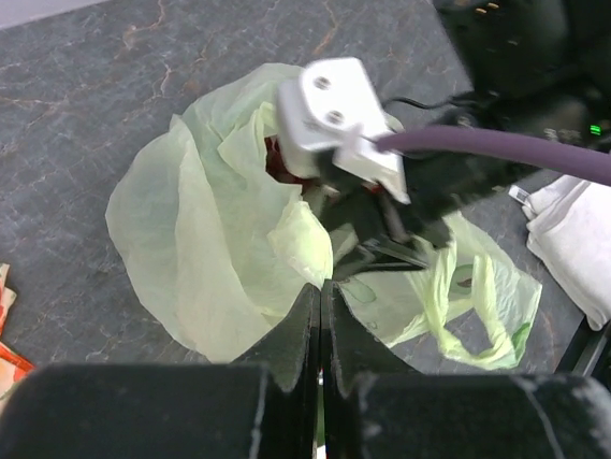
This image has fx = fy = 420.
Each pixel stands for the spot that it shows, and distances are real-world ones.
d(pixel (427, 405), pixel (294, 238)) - 12.3 centimetres
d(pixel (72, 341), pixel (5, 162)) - 17.8 centimetres
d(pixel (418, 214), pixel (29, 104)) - 40.2 centimetres
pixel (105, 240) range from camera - 40.3 centimetres
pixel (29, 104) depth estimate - 42.5 centimetres
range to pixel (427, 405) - 3.2 centimetres
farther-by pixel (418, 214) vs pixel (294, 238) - 7.6 centimetres
